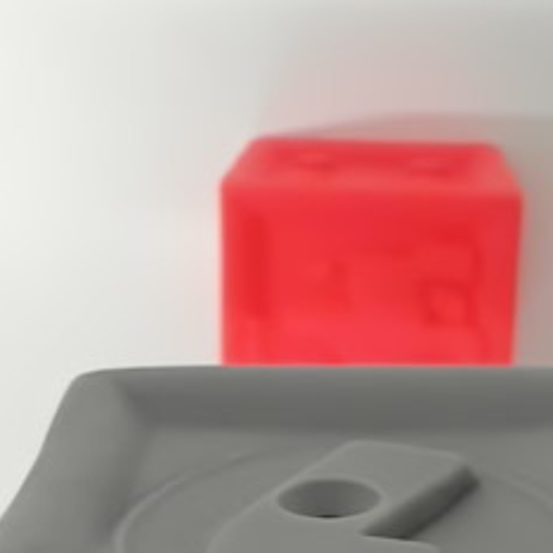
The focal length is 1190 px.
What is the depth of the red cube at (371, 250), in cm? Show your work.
Actual span ≈ 5.2 cm
Edges: (223, 250), (516, 250)
Span in the image = 516 - 223 = 293 px
Distance = focal length * actual span / span in the image = 1190 * 5.2 / 293 = 21.1 cm
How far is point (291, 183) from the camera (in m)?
0.213
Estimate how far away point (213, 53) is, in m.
0.252
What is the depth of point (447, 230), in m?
0.210
